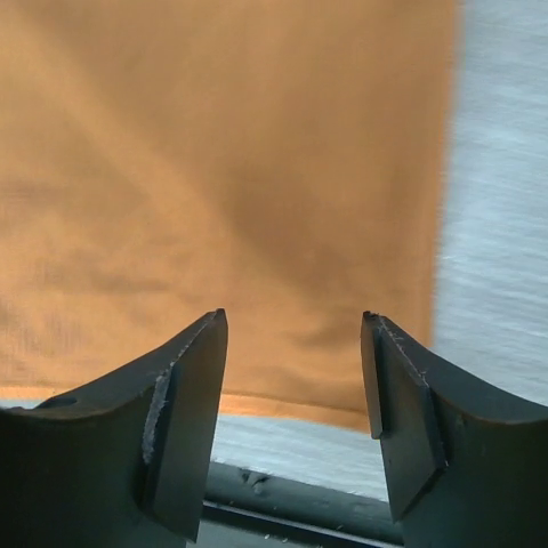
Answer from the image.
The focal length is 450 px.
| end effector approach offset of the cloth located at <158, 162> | 8.8 centimetres |
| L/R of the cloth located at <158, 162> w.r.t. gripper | left |
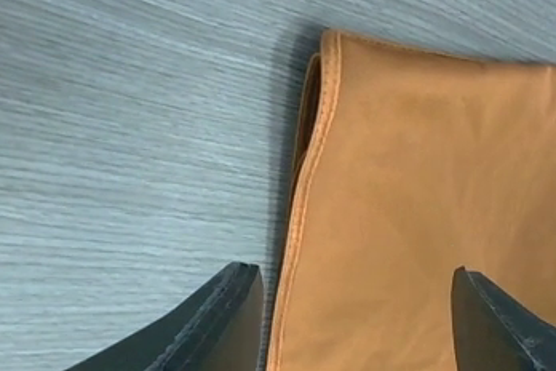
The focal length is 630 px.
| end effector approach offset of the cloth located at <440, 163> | 13.8 centimetres |
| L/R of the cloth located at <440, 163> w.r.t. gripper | right |
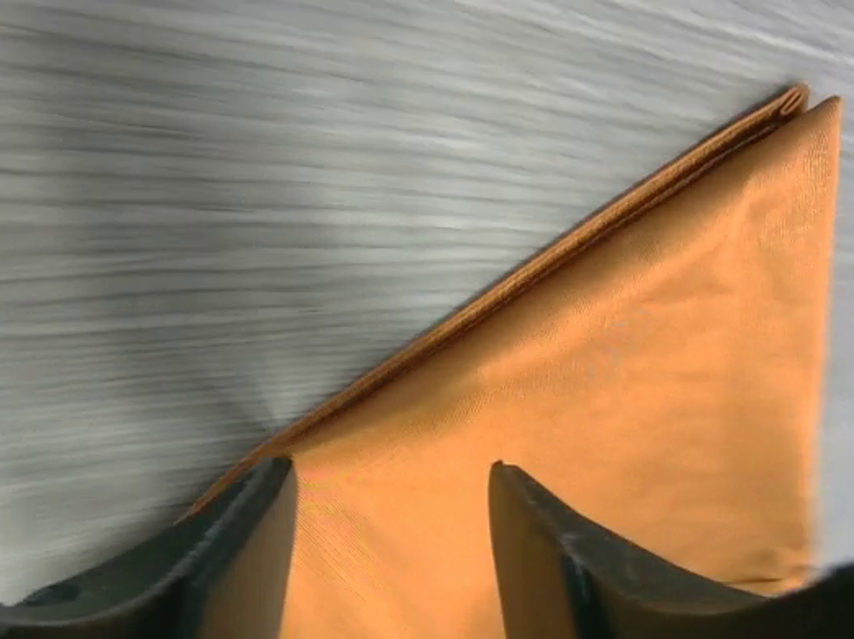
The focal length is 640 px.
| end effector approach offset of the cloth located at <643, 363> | 4.8 centimetres |
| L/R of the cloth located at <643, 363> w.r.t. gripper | right |
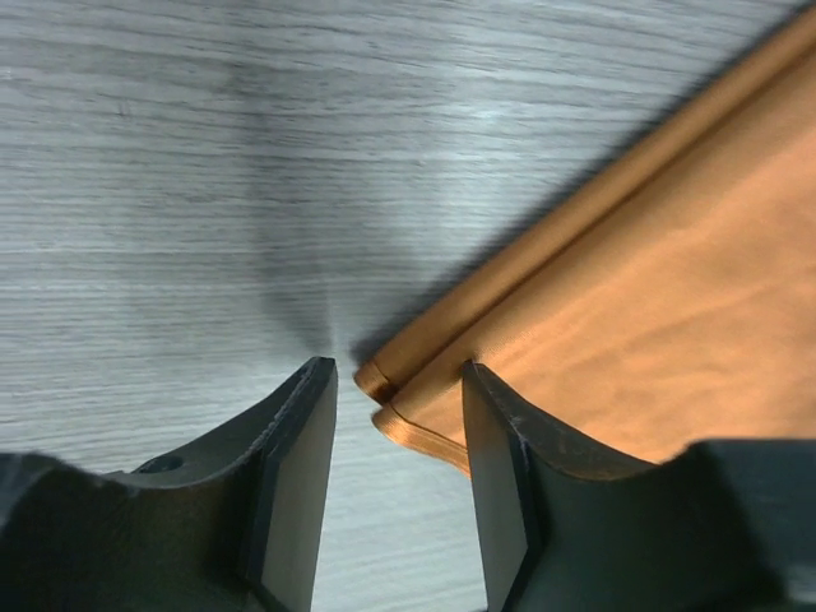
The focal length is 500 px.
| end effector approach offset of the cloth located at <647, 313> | 3.1 centimetres |
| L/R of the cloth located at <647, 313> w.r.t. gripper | right |
